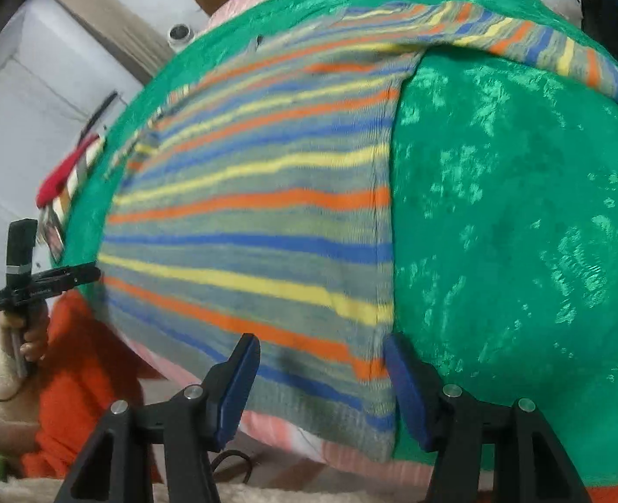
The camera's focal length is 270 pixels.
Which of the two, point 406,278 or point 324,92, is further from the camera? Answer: Point 324,92.
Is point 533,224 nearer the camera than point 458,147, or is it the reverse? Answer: Point 533,224.
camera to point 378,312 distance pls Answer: 11.6 cm.
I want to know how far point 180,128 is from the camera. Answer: 29.7 cm.
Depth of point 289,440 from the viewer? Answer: 13.7 cm.
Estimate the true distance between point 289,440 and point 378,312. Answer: 10.3 cm.
